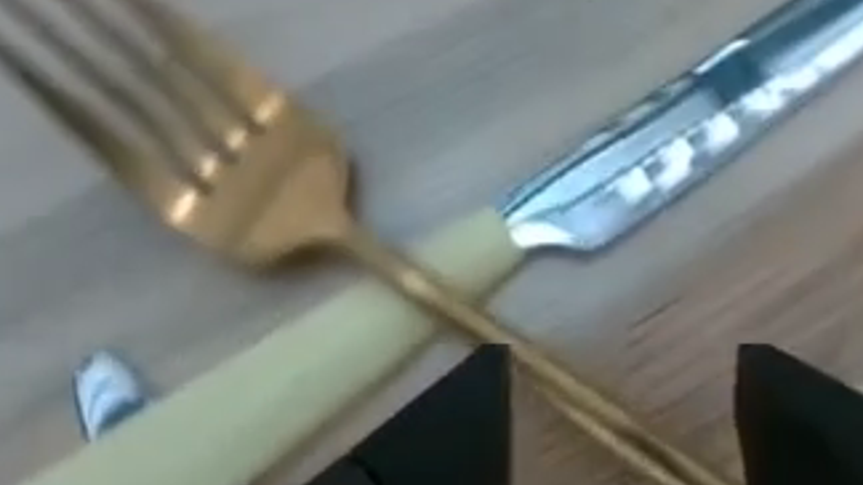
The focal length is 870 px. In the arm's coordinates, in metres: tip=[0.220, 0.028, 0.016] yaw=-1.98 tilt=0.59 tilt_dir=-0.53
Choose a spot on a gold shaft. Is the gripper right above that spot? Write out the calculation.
Gold shaft: at (659, 462)
Spot straight below the gripper: (595, 396)
Error right in the picture ~ 0.010 m
Error up in the picture ~ -0.010 m
Picture right, in the arm's axes = (cos(yaw), sin(yaw)) = (cos(-1.98), sin(-1.98)) = (-0.398, -0.917)
Picture up, in the arm's axes = (-sin(yaw), cos(yaw)) = (0.917, -0.398)
Move = error right * picture right + error up * picture up = 0.010 * (-0.398, -0.917) + (-0.010) * (0.917, -0.398) = (-0.013, -0.005) m
Goal = tip + move = (0.220, 0.028) + (-0.013, -0.005) = (0.207, 0.023) m
Length of the move = sqrt((-0.013)**2 + (-0.005)**2) = 0.014 m
Lined up (within 0.02 m)? 0.014 < 0.02, so yes
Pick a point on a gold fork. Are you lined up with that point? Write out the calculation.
Gold fork: at (198, 131)
Spot straight below the gripper: (595, 396)
Error right in the picture ~ -0.065 m
Error up in the picture ~ 0.043 m
Picture right, in the arm's axes = (cos(yaw), sin(yaw)) = (cos(-1.98), sin(-1.98)) = (-0.398, -0.917)
Picture up, in the arm's axes = (-sin(yaw), cos(yaw)) = (0.917, -0.398)
Move = error right * picture right + error up * picture up = -0.065 * (-0.398, -0.917) + 0.043 * (0.917, -0.398) = (0.065, 0.042) m
Goal = tip + move = (0.220, 0.028) + (0.065, 0.042) = (0.285, 0.070) m
Length of the move = sqrt(0.065**2 + 0.042**2) = 0.077 m
Lined up (within 0.02 m)? 0.077 >= 0.02, so no
